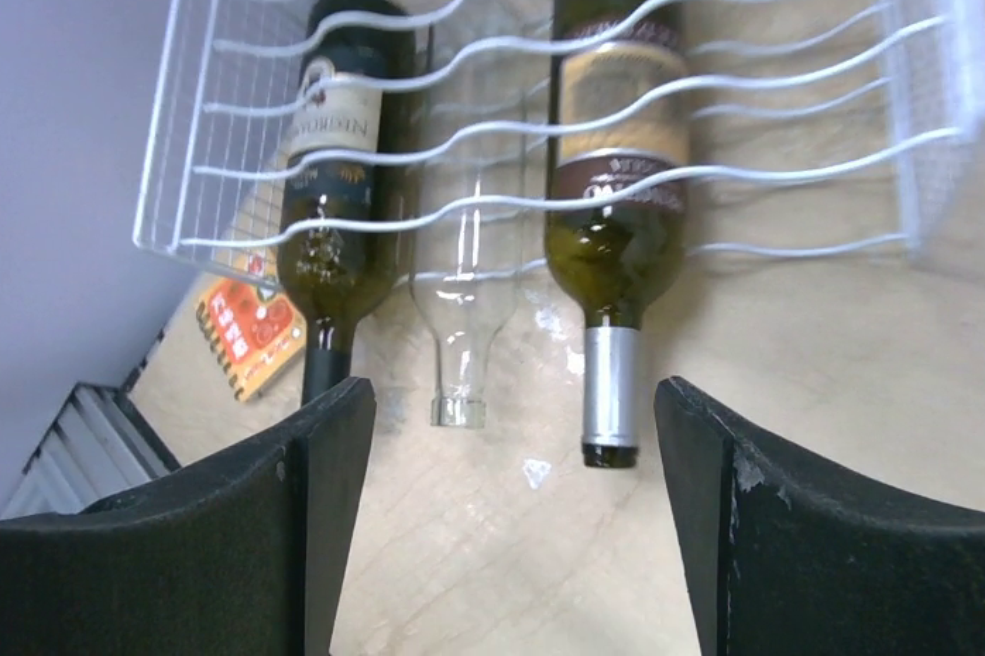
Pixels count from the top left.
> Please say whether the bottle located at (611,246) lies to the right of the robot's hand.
Yes
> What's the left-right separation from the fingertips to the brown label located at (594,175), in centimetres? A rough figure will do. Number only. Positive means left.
-4
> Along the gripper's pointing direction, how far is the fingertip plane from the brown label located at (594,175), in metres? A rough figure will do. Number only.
0.16
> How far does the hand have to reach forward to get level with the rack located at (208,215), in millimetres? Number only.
197
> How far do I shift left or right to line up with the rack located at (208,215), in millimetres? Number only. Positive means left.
+185
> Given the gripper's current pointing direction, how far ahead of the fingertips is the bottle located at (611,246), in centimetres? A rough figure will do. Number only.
13
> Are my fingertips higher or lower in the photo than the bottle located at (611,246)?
Lower
